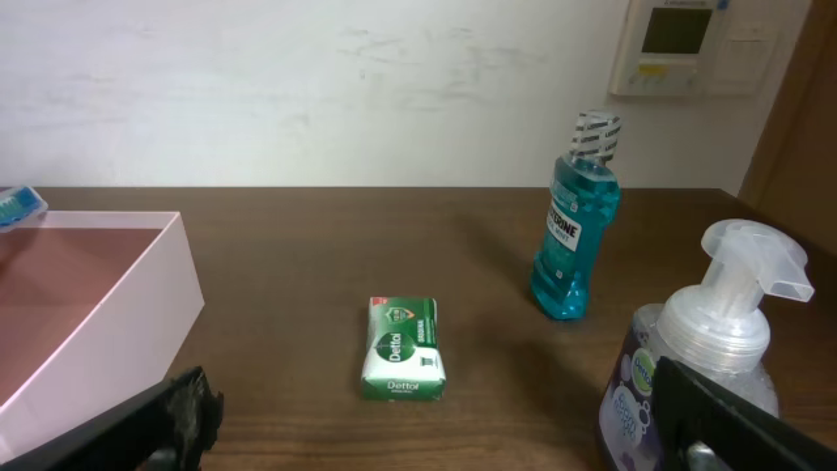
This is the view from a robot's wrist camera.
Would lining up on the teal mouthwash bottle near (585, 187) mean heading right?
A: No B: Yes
B
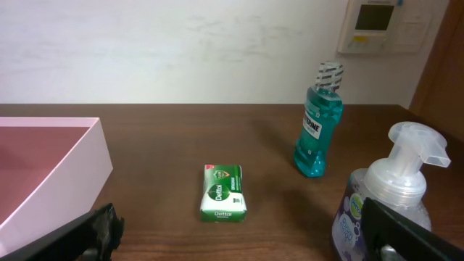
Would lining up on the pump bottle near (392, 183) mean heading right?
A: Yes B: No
A
